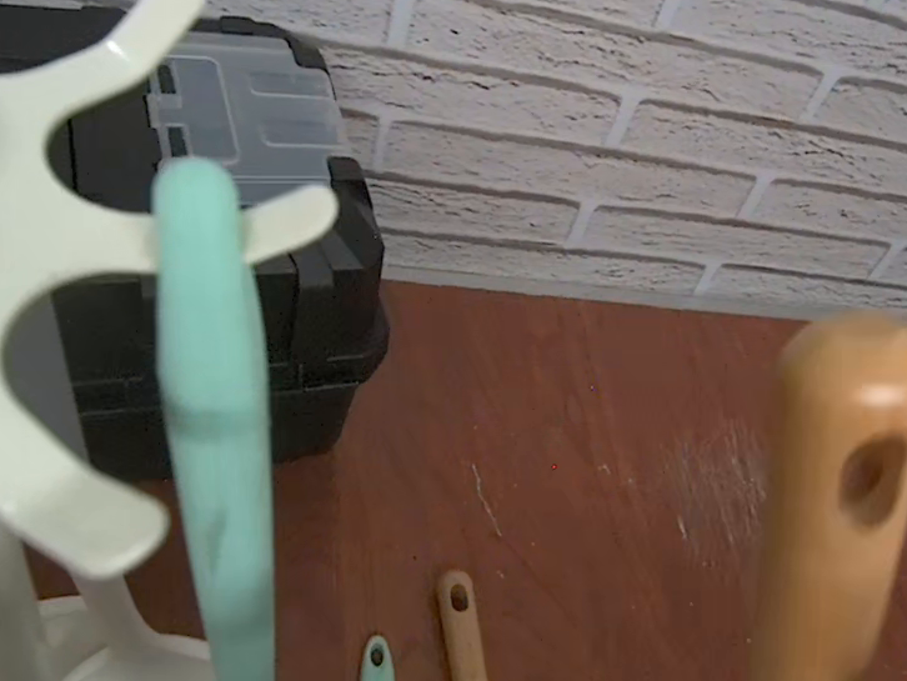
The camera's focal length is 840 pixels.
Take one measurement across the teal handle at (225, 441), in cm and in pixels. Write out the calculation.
Physical size ≈ 1.2 cm
Opposite edges: (170, 445), (268, 439)
Apparent size = √((268 − 170)² + (445 − 439)²) = 98 px
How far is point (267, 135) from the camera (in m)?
0.432
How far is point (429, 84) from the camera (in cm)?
57.6
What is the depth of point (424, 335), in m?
0.621
